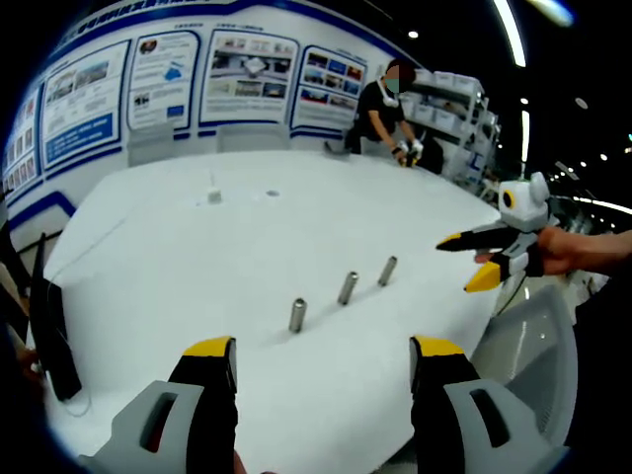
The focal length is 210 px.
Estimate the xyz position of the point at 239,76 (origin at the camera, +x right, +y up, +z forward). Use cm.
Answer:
(-78.0, 161.2, 145.9)

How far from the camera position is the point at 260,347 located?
220 mm

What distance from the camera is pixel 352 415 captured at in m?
0.17

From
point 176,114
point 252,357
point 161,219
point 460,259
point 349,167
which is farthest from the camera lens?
point 176,114

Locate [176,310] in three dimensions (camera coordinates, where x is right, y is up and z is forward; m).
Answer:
(-0.195, -0.094, 0.226)

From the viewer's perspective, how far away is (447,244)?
27.3 cm

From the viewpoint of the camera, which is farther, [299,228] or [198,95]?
[198,95]

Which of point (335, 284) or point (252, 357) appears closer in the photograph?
point (252, 357)

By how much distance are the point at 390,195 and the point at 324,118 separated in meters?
2.04

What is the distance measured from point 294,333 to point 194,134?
2135 mm

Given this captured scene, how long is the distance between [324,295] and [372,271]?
115 millimetres

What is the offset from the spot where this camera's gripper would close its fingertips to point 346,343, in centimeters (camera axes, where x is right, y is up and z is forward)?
(3.1, -7.1, 12.9)

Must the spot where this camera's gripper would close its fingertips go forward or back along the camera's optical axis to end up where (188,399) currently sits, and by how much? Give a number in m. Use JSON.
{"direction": "back", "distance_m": 0.070}

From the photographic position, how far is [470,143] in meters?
2.25

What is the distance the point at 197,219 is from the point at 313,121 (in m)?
2.31

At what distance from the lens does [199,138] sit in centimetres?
164.6

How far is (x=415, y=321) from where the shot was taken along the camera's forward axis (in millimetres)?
287

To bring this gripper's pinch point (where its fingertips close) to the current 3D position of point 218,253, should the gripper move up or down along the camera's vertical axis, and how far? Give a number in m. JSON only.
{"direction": "up", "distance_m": 0.038}

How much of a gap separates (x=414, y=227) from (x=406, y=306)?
323 millimetres

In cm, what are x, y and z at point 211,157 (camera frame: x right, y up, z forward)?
(-50.2, 39.4, 83.0)

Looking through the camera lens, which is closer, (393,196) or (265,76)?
(393,196)

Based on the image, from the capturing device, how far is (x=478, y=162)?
10.997ft

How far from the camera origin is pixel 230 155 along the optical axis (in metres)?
0.89

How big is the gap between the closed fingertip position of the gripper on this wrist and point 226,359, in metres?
0.06

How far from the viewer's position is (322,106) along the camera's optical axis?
215.5 centimetres

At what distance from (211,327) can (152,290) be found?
0.12 m

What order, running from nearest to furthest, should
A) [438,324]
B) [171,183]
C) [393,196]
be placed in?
[438,324] < [171,183] < [393,196]
